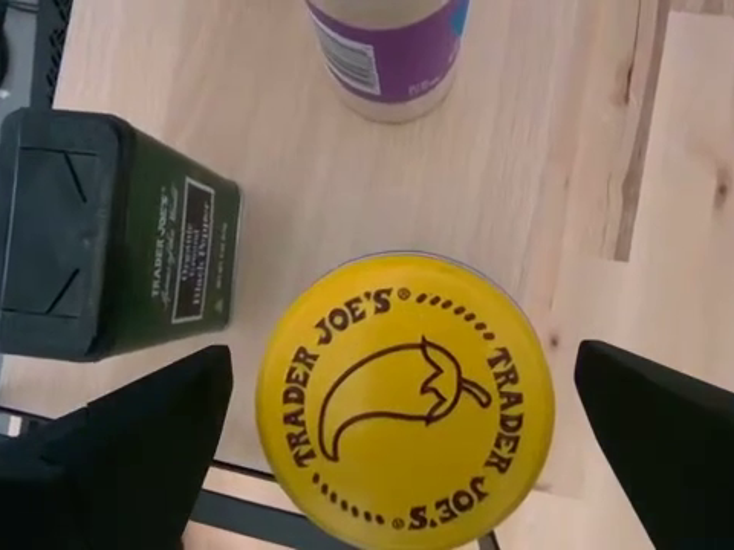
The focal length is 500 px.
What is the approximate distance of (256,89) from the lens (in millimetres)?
191

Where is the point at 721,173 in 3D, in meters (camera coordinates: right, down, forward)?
(0.227, -0.065, 0.315)

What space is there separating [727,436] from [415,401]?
0.143 feet

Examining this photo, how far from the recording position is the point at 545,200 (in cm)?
32.4

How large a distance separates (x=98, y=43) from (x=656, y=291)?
333mm

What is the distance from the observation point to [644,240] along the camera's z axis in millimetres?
318

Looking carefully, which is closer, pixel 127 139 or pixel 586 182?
pixel 127 139

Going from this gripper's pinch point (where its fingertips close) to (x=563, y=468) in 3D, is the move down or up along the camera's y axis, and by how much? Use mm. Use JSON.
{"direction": "down", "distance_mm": 105}

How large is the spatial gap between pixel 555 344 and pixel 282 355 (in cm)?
28.0

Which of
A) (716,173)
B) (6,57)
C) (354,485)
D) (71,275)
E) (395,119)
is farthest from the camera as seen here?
(6,57)

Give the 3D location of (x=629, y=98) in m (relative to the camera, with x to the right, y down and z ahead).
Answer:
(0.170, -0.115, 0.321)

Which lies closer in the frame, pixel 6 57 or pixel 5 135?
pixel 5 135

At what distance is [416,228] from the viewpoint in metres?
0.184

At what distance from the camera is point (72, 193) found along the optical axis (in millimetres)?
110

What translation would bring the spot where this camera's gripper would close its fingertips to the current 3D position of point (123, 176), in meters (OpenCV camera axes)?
(-0.066, -0.043, 0.004)

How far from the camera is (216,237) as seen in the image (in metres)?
0.169

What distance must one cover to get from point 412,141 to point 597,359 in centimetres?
11.2

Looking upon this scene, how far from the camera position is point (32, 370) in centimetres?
19.7

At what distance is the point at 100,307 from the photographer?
11.1 cm

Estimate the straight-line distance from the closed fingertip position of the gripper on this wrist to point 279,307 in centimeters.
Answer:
9.1

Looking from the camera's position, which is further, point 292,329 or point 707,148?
point 707,148

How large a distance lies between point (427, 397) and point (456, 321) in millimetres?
12

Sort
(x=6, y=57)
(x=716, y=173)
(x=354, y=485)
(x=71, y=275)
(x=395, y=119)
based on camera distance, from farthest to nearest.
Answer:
(x=6, y=57)
(x=716, y=173)
(x=395, y=119)
(x=71, y=275)
(x=354, y=485)

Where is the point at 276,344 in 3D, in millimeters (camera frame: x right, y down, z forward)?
(-14, 11, 79)

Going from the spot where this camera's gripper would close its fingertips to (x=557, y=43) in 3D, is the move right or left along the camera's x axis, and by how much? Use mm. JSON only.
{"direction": "right", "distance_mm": 60}

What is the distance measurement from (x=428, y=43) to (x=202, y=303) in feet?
0.341

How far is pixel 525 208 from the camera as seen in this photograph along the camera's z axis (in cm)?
18.1
